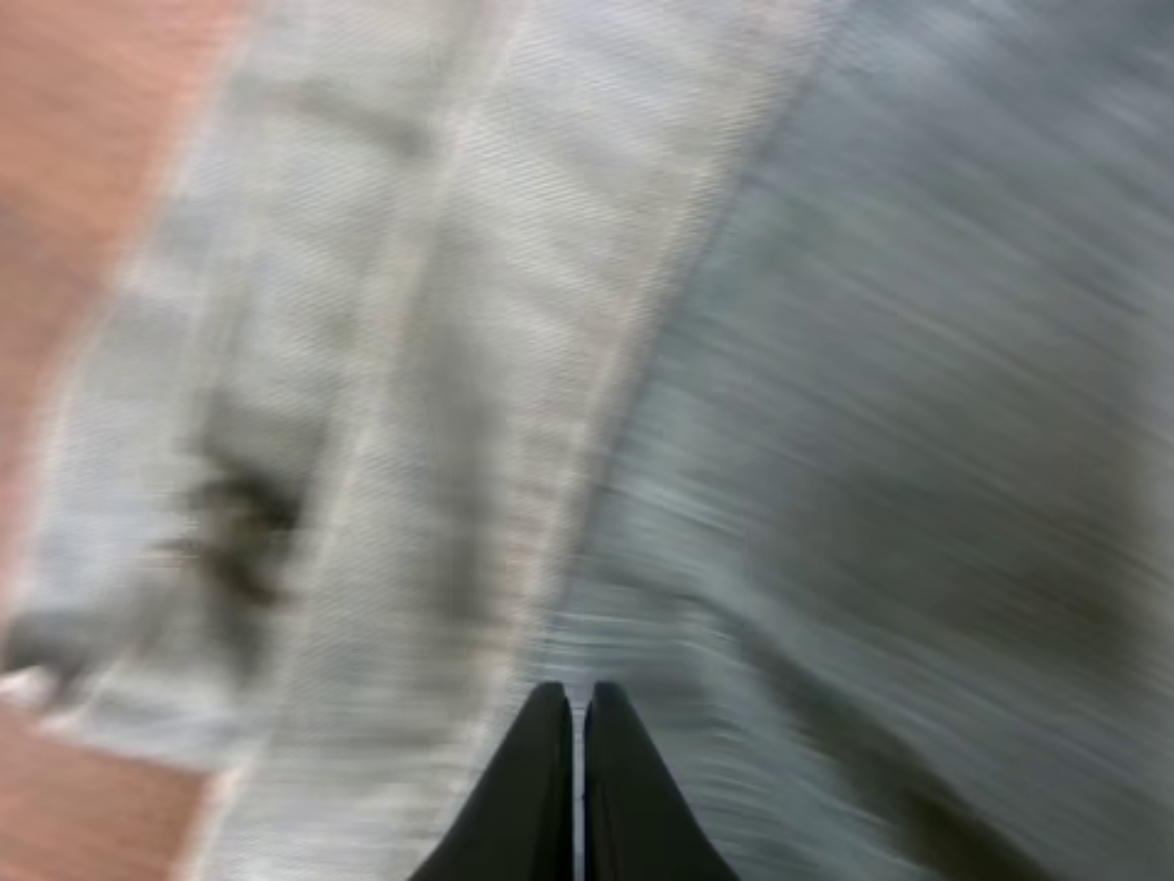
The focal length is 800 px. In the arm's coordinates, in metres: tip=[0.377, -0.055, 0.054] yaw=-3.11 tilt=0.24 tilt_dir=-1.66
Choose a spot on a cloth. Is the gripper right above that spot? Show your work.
Cloth: pixel (923, 510)
Going straight down, the gripper lands at: (574, 585)
Error right in the image ≈ 0.058 m
Error up in the image ≈ 0.014 m
Image right, in the arm's axes = (cos(yaw), sin(yaw)) = (cos(-3.11), sin(-3.11)) = (-1.000, -0.032)
Image up, in the arm's axes = (-sin(yaw), cos(yaw)) = (0.032, -1.000)
Move = error right × image right + error up × image up = 0.058 × (-1.000, -0.032) + 0.014 × (0.032, -1.000) = (-0.058, -0.016) m
Goal = tip + move = (0.377, -0.055) + (-0.058, -0.016) = (0.319, -0.071) m
Distance to move = √((-0.058)² + (-0.016)²) = 0.060 m
Lined up (within 0.02 m)? 0.060 ≥ 0.02, so no
